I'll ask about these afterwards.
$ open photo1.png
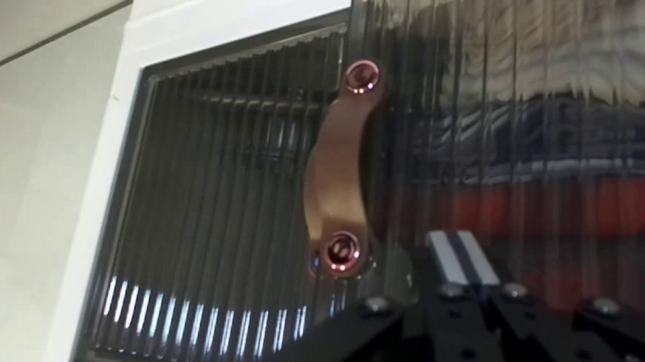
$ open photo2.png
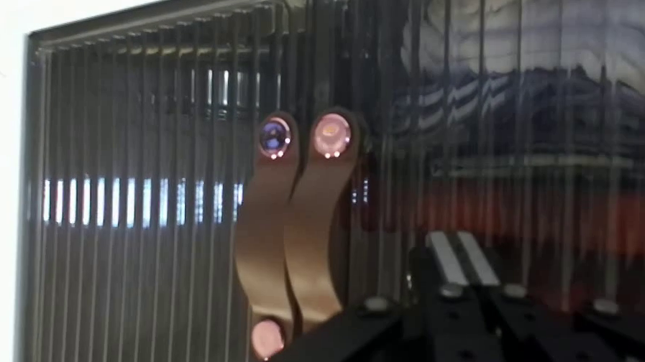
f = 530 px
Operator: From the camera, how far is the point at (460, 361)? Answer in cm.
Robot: 9.2
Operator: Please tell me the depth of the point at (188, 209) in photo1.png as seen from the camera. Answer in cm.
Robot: 33.1
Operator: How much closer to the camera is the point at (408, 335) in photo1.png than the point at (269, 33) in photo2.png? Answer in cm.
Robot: 11.0
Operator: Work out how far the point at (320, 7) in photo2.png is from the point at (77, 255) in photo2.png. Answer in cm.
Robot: 18.4
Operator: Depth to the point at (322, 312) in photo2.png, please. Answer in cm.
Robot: 19.0
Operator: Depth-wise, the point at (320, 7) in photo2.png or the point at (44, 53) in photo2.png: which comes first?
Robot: point at (320, 7) in photo2.png
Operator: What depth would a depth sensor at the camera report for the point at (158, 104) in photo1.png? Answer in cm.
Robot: 38.1
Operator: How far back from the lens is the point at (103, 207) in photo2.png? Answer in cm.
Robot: 27.9
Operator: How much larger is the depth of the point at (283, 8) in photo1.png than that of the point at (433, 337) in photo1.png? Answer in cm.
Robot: 22.8
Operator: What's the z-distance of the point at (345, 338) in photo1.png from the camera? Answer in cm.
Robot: 10.5
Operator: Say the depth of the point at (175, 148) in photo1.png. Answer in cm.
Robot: 35.7
